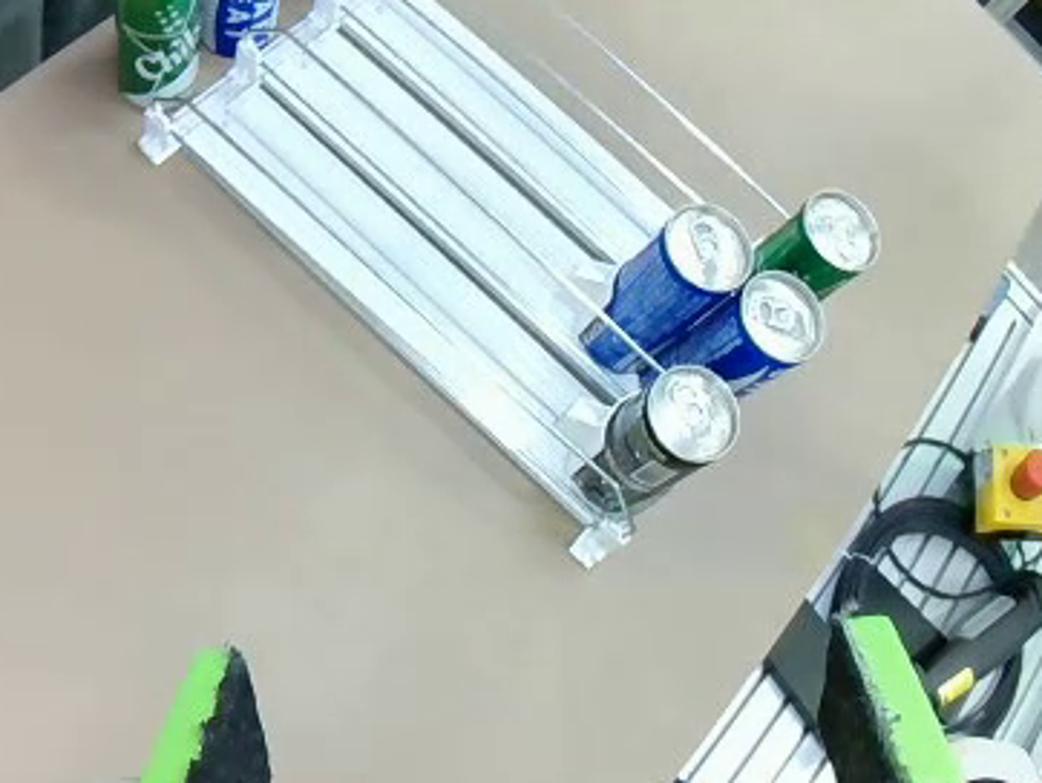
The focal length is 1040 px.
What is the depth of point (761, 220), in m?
0.732
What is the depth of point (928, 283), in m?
0.761
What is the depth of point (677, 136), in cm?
73.7
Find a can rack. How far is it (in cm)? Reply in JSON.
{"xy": [459, 200], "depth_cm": 66.3}
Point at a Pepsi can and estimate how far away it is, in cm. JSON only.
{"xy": [698, 257], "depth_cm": 53.5}
